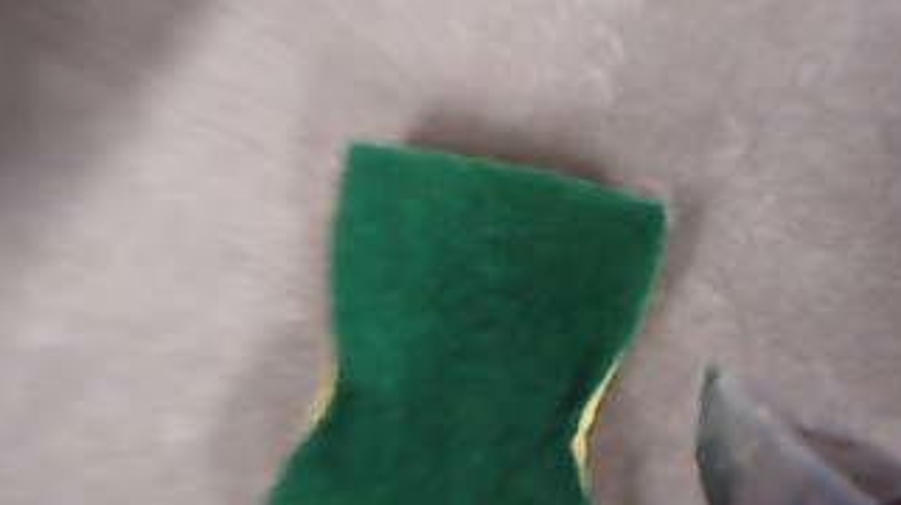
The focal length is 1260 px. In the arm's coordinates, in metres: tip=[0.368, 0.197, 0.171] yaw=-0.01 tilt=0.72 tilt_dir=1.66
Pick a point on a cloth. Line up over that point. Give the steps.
Cloth: at (464, 416)
Spot straight below the gripper: (377, 493)
Gap right in the image ≈ 0.018 m
Gap up in the image ≈ 0.014 m
Image right, in the arm's axes = (cos(yaw), sin(yaw)) = (cos(-0.01), sin(-0.01)) = (1.000, -0.010)
Image up, in the arm's axes = (-sin(yaw), cos(yaw)) = (0.010, 1.000)
Move = gap right × image right + gap up × image up = 0.018 × (1.000, -0.010) + 0.014 × (0.010, 1.000) = (0.018, 0.014) m
Goal = tip + move = (0.368, 0.197) + (0.018, 0.014) = (0.386, 0.211) m
Distance to move = √(0.018² + 0.014²) = 0.023 m
Lined up before the move (within 0.02 m)? 0.023 ≥ 0.02, so no
